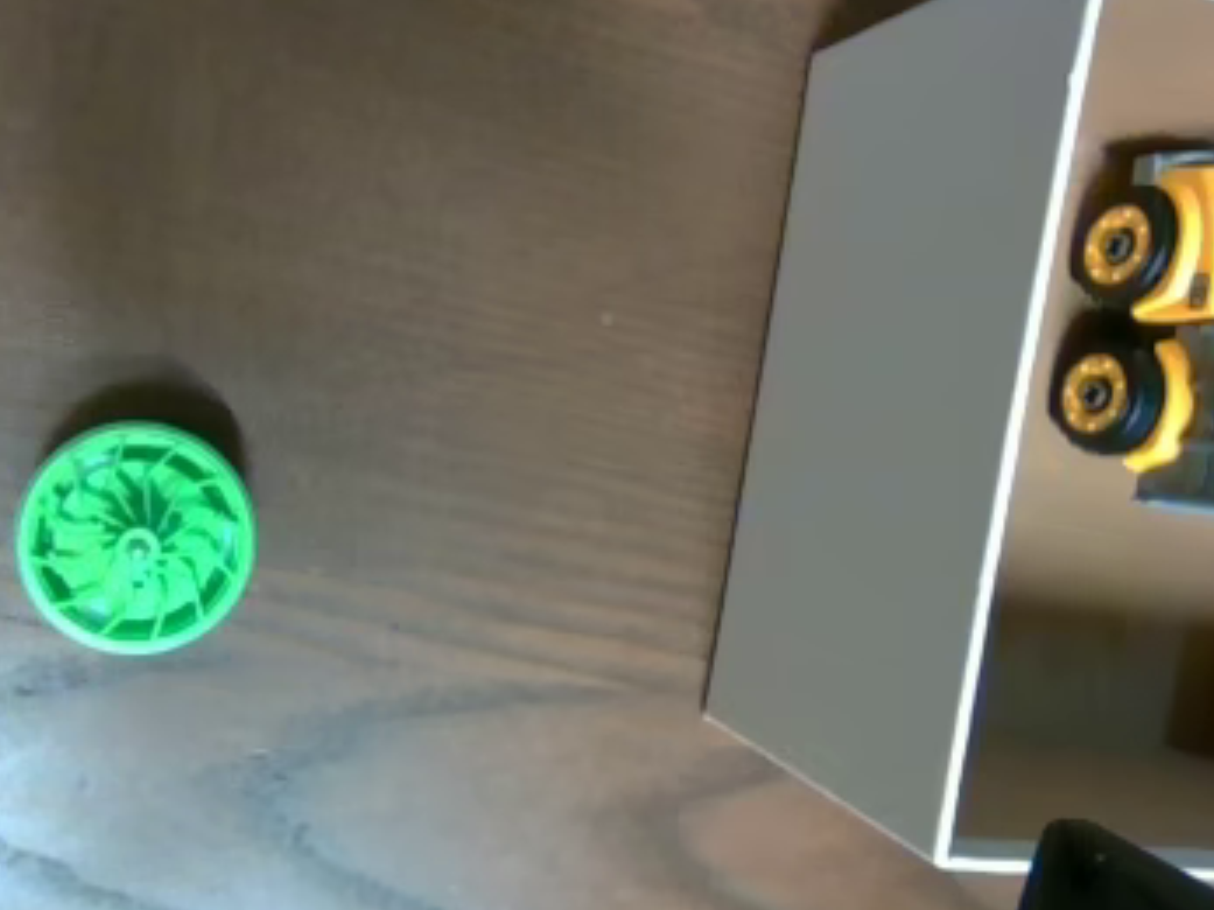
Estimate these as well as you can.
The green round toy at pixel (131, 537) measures 5 cm across.
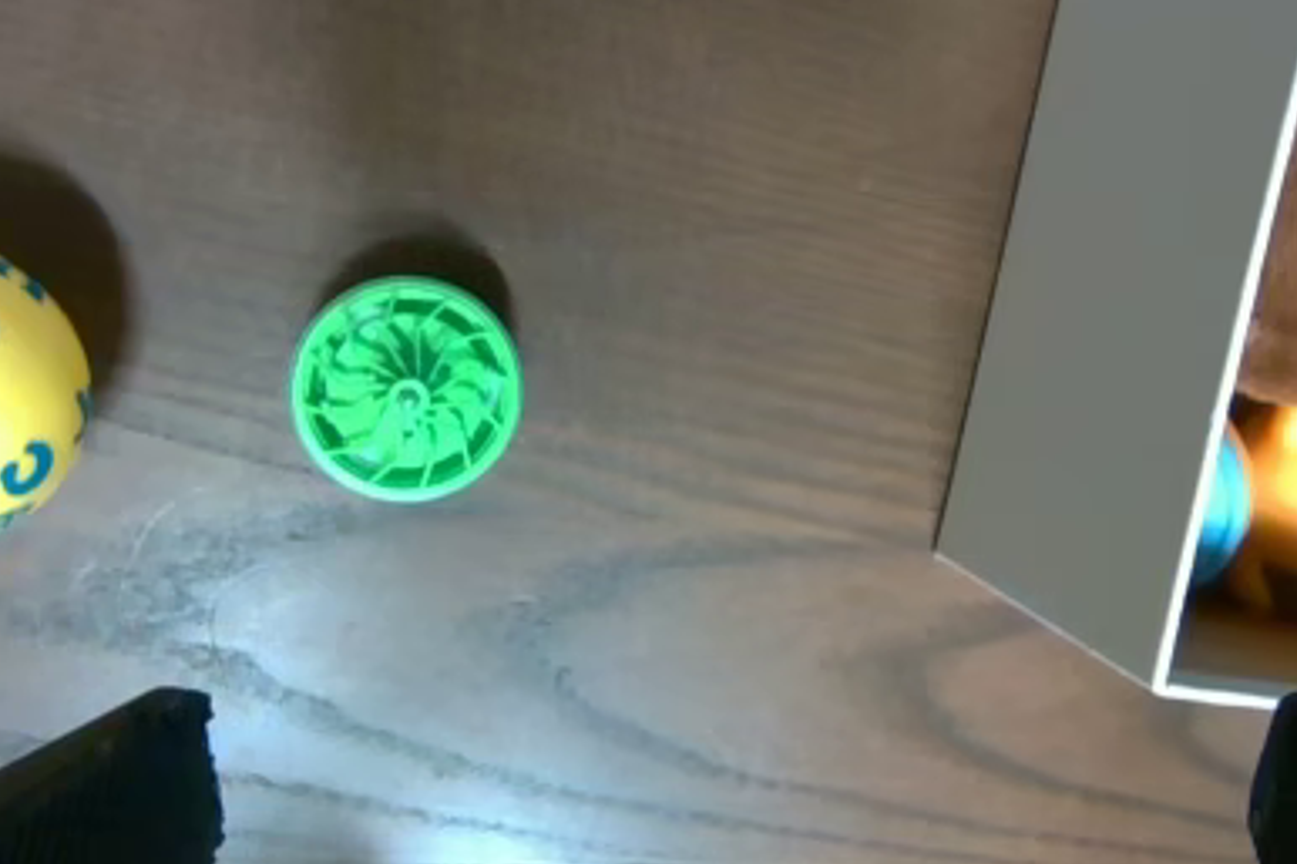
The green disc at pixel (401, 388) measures 5 cm across.
